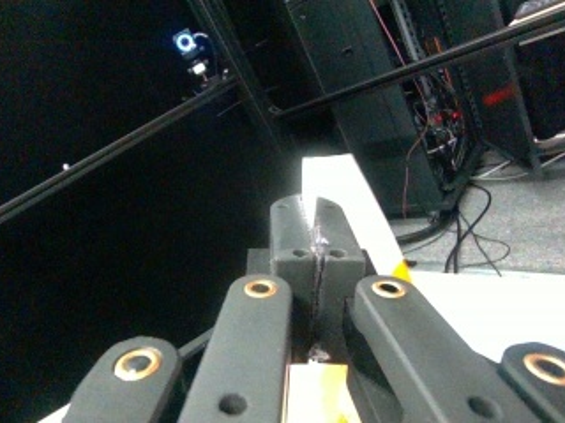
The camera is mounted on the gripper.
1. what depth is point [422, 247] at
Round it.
Approximately 172 cm
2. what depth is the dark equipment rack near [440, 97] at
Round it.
Approximately 187 cm
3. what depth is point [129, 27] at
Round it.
Approximately 128 cm
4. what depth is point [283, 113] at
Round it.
Approximately 153 cm
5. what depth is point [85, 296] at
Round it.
Approximately 114 cm
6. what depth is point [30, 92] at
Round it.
Approximately 107 cm
